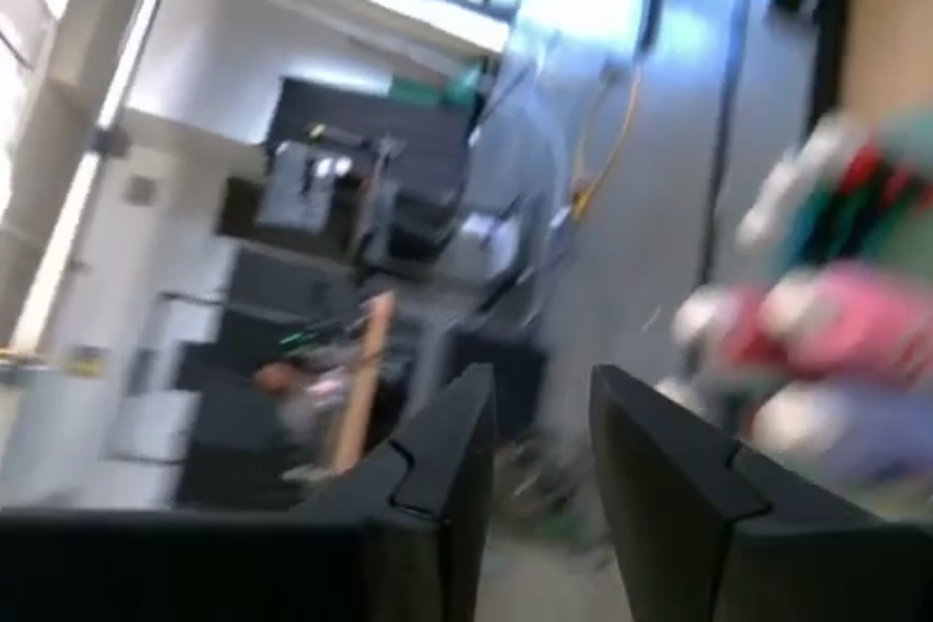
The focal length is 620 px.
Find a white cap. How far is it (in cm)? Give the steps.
Location: (797, 427)
Opposite edges: (799, 383), (799, 454)
Size in pixels = 454 - 383 = 71 px
Real size ~ 3.5 cm
Distance from the camera = focal length * real size / size in pixels = 620 * 3.5 / 71 = 30.6 cm
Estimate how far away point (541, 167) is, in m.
3.685
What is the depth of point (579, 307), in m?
2.769
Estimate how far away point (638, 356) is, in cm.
222.3
